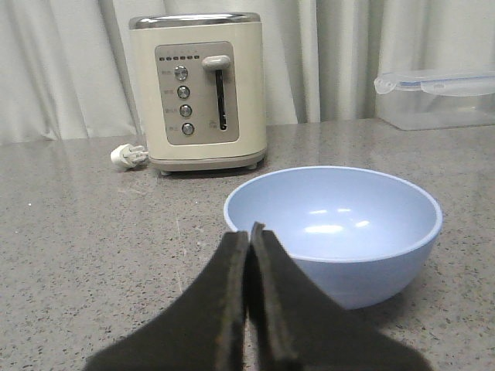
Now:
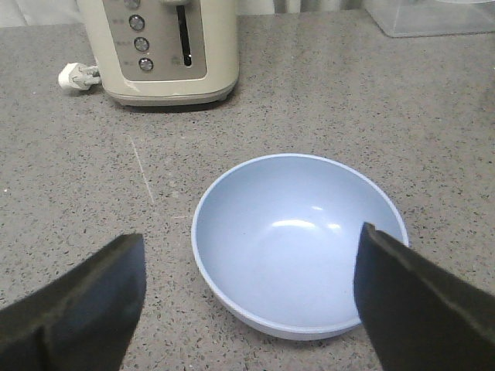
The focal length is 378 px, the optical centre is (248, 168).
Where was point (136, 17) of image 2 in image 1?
[183, 87]
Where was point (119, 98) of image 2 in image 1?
[162, 164]
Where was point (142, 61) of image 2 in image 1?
[185, 126]
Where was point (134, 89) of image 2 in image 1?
[176, 153]
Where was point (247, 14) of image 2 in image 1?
[273, 124]
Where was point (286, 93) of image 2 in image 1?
[311, 164]
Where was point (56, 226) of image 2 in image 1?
[92, 248]
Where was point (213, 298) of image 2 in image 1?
hidden
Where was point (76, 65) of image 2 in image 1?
[126, 146]
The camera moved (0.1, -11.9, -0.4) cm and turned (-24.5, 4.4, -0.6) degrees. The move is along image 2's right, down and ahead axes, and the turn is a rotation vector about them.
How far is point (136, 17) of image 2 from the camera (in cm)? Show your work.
In image 1: (183, 87)
Lens distortion: small
With the camera's turn undone = (183, 87) rotated by (24.5, -4.4, 0.6) degrees = (136, -118)
Shift in y = -118 − 17 = -135 px
Pixels from centre = -118 − 168 = -286 px
Depth = (focal length × move down − pixels from centre × move ahead) ÷ shift = (378 × (-11.9) − (-286) × (-0.4)) ÷ (-135) = (-4498.2 − 114.4) ÷ (-135) = -4612.6 ÷ (-135) = 34.2 cm
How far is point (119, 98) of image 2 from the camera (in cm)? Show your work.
In image 1: (162, 164)
Lens distortion: small
With the camera's turn undone = (162, 164) rotated by (24.5, -4.4, 0.6) degrees = (120, -13)
Shift in y = -13 − 98 = -111 px
Pixels from centre = -13 − 168 = -181 px
Depth = (focal length × move down − pixels from centre × move ahead) ÷ shift = (378 × (-11.9) − (-181) × (-0.4)) ÷ (-111) = (-4498.2 − 72.4) ÷ (-111) = -4570.6 ÷ (-111) = 41.2 cm
